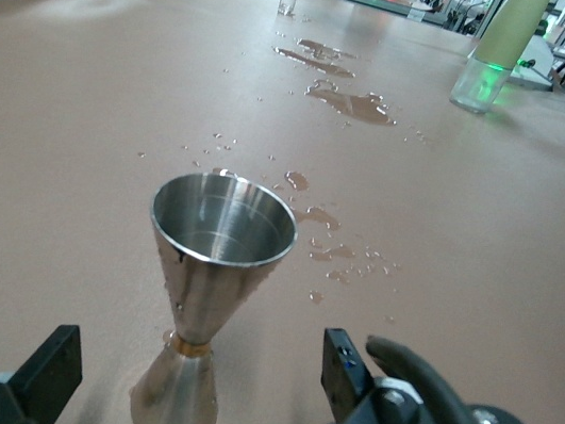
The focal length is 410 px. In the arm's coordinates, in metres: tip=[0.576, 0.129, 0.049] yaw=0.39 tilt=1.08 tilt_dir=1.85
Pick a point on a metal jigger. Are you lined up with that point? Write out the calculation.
Metal jigger: at (222, 230)
Going straight down, the gripper lands at: (200, 356)
Offset right in the picture ≈ -0.001 m
Offset up in the picture ≈ 0.020 m
Picture right, in the arm's axes = (cos(yaw), sin(yaw)) = (cos(0.39), sin(0.39)) = (0.925, 0.380)
Picture up, in the arm's axes = (-sin(yaw), cos(yaw)) = (-0.380, 0.925)
Move = offset right × picture right + offset up × picture up = -0.001 × (0.925, 0.380) + 0.020 × (-0.380, 0.925) = (-0.009, 0.018) m
New position = tip + move = (0.576, 0.129) + (-0.009, 0.018) = (0.567, 0.147) m
Length of the move = √((-0.009)² + 0.018²) = 0.02012 m
Lined up (within 0.02 m)? 0.02012 ≥ 0.02, so no
